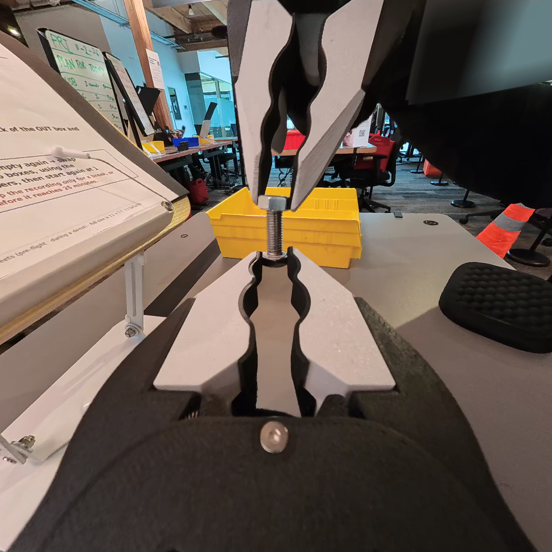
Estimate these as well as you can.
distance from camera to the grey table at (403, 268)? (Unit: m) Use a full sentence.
The depth of the grey table at (403, 268) is 0.435 m.

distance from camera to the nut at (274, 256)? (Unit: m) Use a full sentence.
The depth of the nut at (274, 256) is 0.140 m.

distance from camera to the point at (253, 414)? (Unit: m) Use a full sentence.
The depth of the point at (253, 414) is 0.229 m.

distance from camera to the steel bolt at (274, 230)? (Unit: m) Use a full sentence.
The depth of the steel bolt at (274, 230) is 0.131 m.

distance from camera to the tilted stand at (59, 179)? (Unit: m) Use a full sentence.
The depth of the tilted stand at (59, 179) is 0.183 m.

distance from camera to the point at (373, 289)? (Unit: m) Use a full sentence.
The depth of the point at (373, 289) is 0.387 m.

